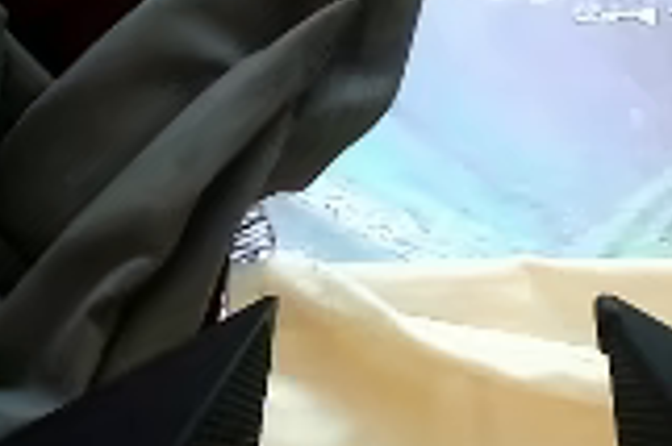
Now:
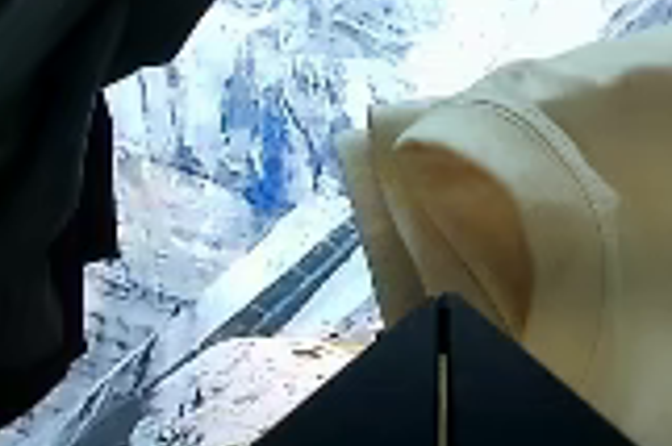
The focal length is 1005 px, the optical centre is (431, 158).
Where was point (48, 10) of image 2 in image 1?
[218, 129]
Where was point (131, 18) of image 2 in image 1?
[284, 147]
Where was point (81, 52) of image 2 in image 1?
[240, 174]
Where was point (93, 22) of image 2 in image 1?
[256, 147]
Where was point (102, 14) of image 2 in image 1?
[264, 140]
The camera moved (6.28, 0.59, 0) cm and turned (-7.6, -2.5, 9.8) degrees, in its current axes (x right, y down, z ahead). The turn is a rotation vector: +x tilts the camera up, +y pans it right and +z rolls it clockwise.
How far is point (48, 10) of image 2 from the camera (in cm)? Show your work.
In image 1: (218, 129)
Lens distortion: small
Corrected for the turn = (218, 129) rotated by (7.6, 2.5, -9.8) degrees = (248, 29)
Parallax in x = 248 − 48 = 200 px
Pixels from centre = 248 − 431 = -183 px
Depth = (focal length × move right − pixels from centre × move ahead) / parallax = (1005 × 6.28 − (-183) × 0) / 200 = (6311.4 − 0) / 200 = 6311.4 / 200 = 31.6 cm
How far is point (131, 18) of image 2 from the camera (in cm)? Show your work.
In image 1: (284, 147)
Lens distortion: small
Corrected for the turn = (284, 147) rotated by (7.6, 2.5, -9.8) degrees = (316, 35)
Parallax in x = 316 − 131 = 185 px
Pixels from centre = 316 − 431 = -115 px
Depth = (focal length × move right − pixels from centre × move ahead) / parallax = (1005 × 6.28 − (-115) × 0) / 185 = (6311.4 − 0) / 185 = 6311.4 / 185 = 34.1 cm
